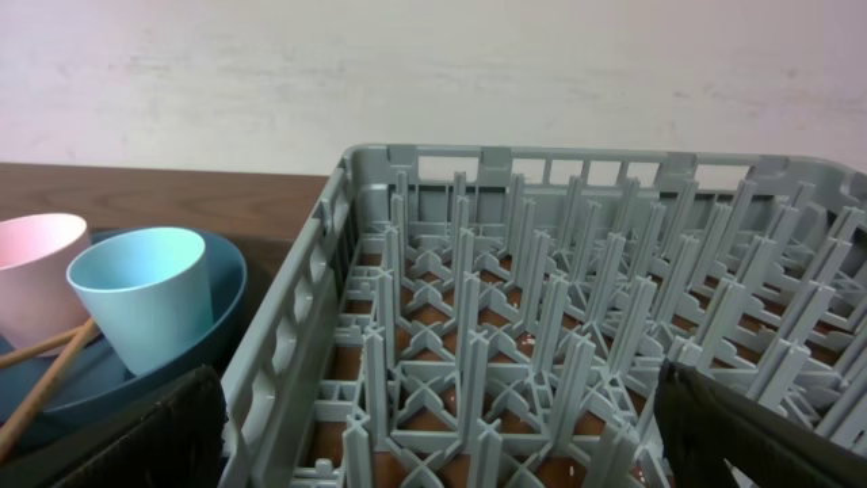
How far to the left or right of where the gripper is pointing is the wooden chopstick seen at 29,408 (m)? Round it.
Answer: left: 0.20 m
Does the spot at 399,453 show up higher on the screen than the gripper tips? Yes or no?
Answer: no
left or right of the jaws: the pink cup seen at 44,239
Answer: left
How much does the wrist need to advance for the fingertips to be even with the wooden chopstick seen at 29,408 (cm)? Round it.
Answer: approximately 9 cm
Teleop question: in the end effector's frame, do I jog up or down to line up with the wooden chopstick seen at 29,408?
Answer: down
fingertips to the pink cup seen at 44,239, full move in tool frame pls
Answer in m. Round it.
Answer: left: 0.28 m, then down: 0.06 m, then forward: 0.21 m
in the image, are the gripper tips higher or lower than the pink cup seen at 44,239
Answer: lower
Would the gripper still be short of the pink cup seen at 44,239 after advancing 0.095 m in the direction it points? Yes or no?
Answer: yes
